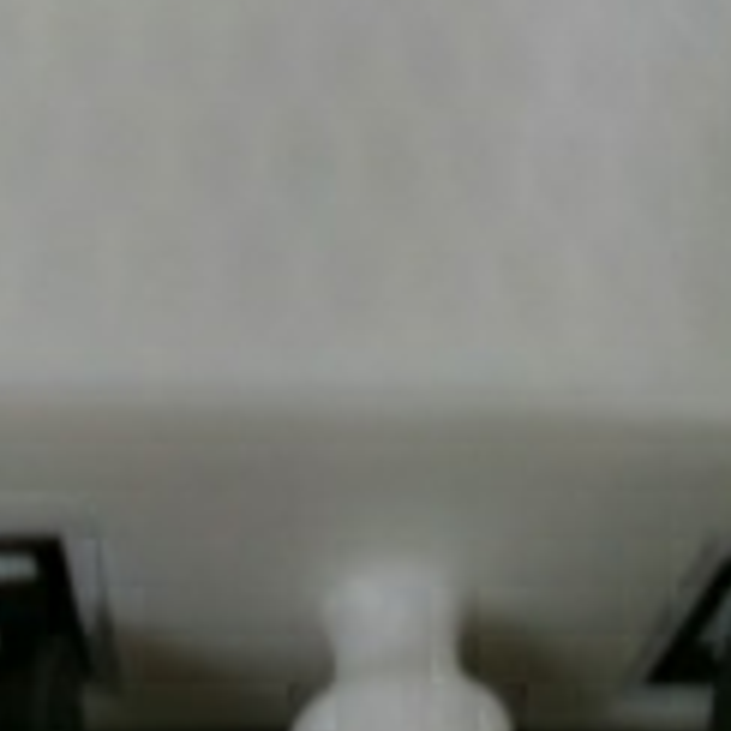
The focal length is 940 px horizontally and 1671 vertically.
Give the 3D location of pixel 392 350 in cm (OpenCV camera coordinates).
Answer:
(0.2, -0.1, 6.7)

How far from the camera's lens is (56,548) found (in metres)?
0.074

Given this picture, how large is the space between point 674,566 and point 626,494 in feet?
0.034

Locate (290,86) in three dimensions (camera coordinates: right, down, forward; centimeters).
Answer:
(-0.6, -1.2, 7.2)

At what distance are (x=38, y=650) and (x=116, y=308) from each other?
1.9cm

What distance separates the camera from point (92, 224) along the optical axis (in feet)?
0.218

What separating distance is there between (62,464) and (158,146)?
0.014m

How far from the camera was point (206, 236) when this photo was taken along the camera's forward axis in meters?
0.068

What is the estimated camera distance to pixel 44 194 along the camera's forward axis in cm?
6.7

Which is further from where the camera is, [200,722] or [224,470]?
[200,722]

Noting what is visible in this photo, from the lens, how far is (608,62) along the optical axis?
7.6cm

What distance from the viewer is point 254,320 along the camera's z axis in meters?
0.066

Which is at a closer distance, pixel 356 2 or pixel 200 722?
pixel 356 2

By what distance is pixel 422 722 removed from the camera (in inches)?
2.96

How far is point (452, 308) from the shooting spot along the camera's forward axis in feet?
0.225

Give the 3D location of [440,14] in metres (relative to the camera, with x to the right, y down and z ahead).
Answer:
(0.006, -0.016, 0.075)

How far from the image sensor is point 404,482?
0.233ft

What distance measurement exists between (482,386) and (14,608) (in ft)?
0.119

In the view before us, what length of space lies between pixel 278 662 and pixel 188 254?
0.030 metres
